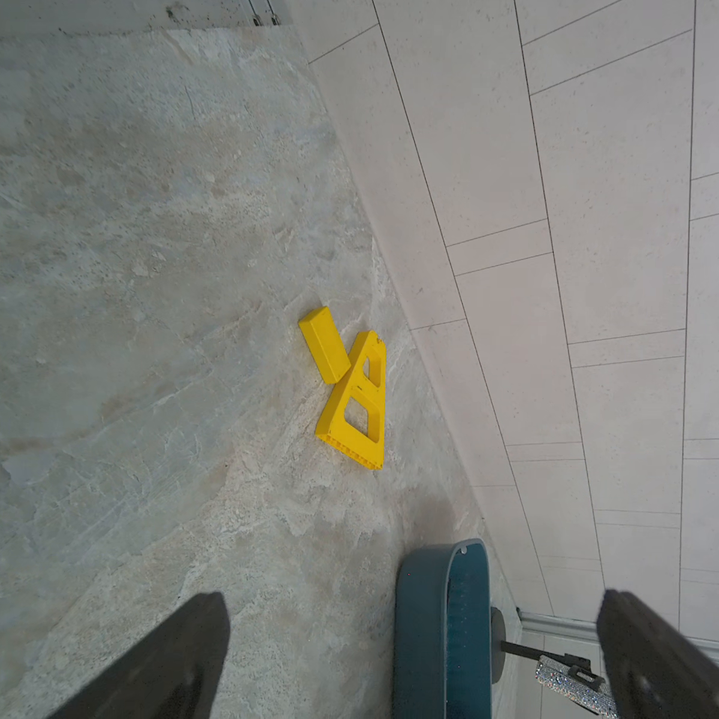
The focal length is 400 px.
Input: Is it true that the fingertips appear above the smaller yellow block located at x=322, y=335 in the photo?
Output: No.
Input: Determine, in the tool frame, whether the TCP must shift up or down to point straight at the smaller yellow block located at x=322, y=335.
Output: Down.
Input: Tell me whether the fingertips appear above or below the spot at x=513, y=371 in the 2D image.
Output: Below.
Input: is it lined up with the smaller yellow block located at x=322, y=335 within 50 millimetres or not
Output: No.
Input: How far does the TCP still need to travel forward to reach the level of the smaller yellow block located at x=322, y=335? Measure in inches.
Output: 10.4 inches.
